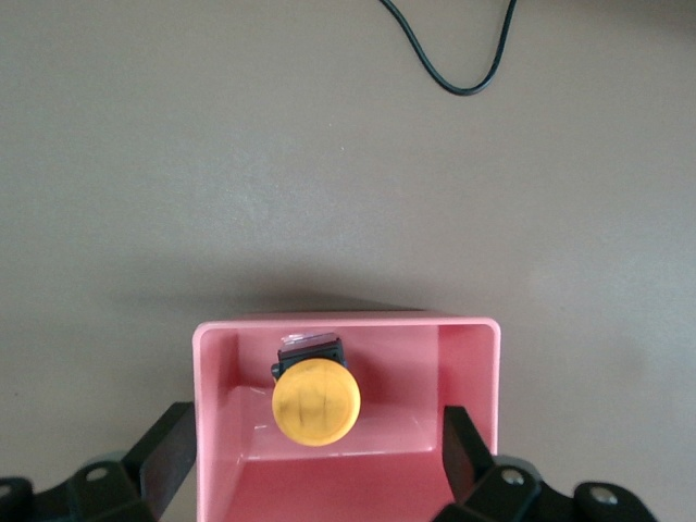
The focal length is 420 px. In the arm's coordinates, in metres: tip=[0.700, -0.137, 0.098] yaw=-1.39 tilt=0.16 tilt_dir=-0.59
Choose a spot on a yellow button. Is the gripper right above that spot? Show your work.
Yellow button: at (315, 394)
Where the gripper would land: (320, 399)
Offset right in the image ≈ -0.002 m
Offset up in the image ≈ 0.002 m
Image right, in the arm's axes = (cos(yaw), sin(yaw)) = (cos(-1.39), sin(-1.39)) = (0.180, -0.984)
Image up, in the arm's axes = (-sin(yaw), cos(yaw)) = (0.984, 0.180)
Move = offset right * image right + offset up * image up = -0.002 * (0.180, -0.984) + 0.002 * (0.984, 0.180) = (0.002, 0.002) m
Goal = tip + move = (0.700, -0.137) + (0.002, 0.002) = (0.702, -0.135) m
Distance to move = sqrt(0.002^2 + 0.002^2) = 0.003 m
Lined up (within 0.02 m)? 0.003 < 0.02, so yes
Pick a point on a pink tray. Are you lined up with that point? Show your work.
Pink tray: at (417, 363)
Where the gripper would land: (320, 399)
Offset right in the image ≈ 0.066 m
Offset up in the image ≈ -0.006 m, ignoring height (the point only appears above the landing spot because of the viewpoint)
Image right, in the arm's axes = (cos(yaw), sin(yaw)) = (cos(-1.39), sin(-1.39)) = (0.180, -0.984)
Image up, in the arm's axes = (-sin(yaw), cos(yaw)) = (0.984, 0.180)
Move = offset right * image right + offset up * image up = 0.066 * (0.180, -0.984) + (-0.006) * (0.984, 0.180) = (0.006, -0.066) m
Goal = tip + move = (0.700, -0.137) + (0.006, -0.066) = (0.706, -0.203) m
Distance to move = sqrt(0.006^2 + (-0.066)^2) = 0.066 m
Lined up (within 0.02 m)? 0.066 >= 0.02, so no
